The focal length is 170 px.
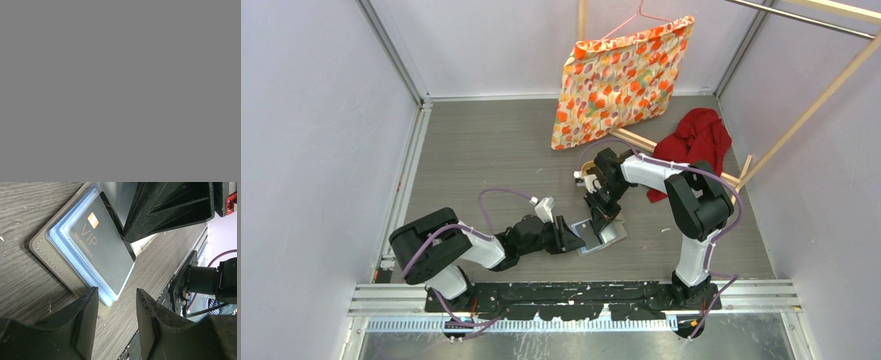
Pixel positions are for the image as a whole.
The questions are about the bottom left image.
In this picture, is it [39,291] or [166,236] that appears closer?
[39,291]

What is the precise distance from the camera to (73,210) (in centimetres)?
12.6

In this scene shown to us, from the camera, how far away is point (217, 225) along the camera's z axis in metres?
0.595

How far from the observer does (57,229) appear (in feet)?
0.376

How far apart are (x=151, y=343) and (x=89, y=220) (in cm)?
10.1

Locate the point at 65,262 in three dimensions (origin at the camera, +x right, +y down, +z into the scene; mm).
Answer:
(-40, -6, 128)

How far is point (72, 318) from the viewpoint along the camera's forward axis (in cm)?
7.8

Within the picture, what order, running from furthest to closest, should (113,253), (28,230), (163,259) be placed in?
(163,259)
(113,253)
(28,230)

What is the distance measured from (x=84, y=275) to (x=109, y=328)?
3.07 inches

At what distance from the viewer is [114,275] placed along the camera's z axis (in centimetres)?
16.6

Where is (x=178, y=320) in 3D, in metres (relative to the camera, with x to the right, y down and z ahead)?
(0.027, 0.022, 0.075)

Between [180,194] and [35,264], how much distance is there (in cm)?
12.1

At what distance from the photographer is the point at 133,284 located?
0.222 metres

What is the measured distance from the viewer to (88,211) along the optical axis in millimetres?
134

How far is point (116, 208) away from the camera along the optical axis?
17.1 cm

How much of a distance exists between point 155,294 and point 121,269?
12.9cm

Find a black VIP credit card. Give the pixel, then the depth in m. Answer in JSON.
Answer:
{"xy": [100, 254], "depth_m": 0.149}

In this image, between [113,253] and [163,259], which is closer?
[113,253]
